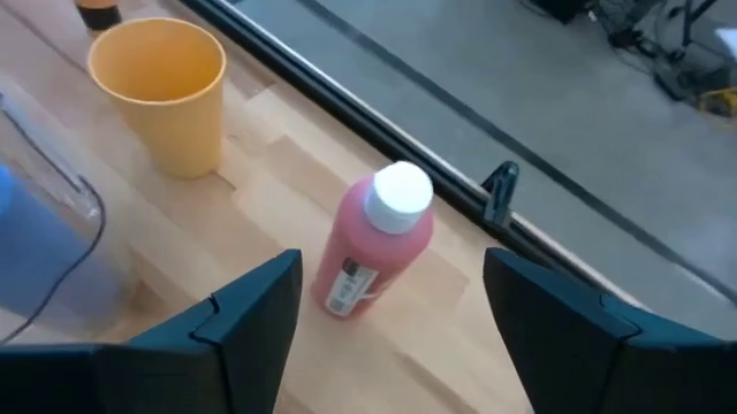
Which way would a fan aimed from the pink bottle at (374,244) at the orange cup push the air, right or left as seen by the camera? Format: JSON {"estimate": "left"}
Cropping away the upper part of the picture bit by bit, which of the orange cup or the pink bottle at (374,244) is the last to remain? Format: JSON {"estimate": "the pink bottle"}
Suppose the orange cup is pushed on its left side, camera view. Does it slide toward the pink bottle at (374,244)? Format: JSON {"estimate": "yes"}
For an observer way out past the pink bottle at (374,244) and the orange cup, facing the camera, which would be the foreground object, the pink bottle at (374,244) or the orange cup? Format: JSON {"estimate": "the orange cup"}
